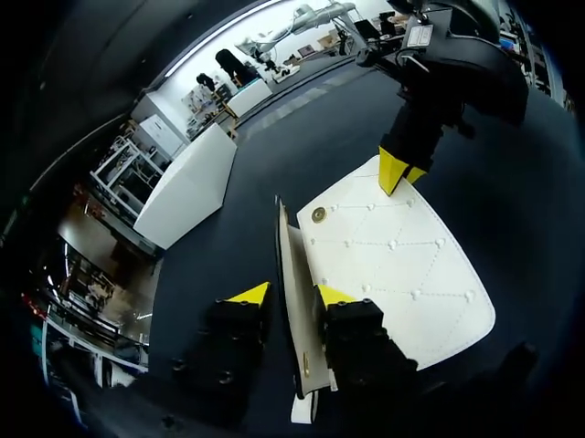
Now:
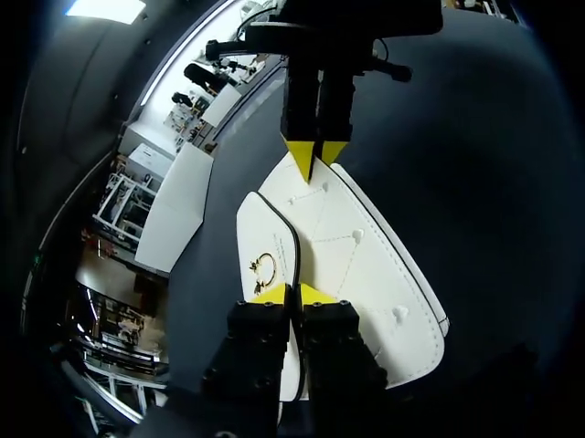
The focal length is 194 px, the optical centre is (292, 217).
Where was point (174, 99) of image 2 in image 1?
[198, 79]
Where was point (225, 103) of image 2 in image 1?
[253, 96]
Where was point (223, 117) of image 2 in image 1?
[249, 109]
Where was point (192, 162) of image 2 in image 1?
[217, 144]
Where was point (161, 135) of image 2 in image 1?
[176, 111]
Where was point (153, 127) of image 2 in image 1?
[170, 101]
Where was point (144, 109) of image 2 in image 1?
[167, 81]
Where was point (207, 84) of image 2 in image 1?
[234, 73]
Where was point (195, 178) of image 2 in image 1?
[218, 160]
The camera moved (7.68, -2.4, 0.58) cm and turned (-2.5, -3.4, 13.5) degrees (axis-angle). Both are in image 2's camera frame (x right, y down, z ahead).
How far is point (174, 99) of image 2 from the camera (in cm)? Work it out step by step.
In image 1: (198, 79)
Lens distortion: too large to triangulate
Depth: about 384.6 cm
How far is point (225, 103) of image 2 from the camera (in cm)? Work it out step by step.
In image 1: (253, 96)
Lens distortion: too large to triangulate
Depth: about 124.2 cm
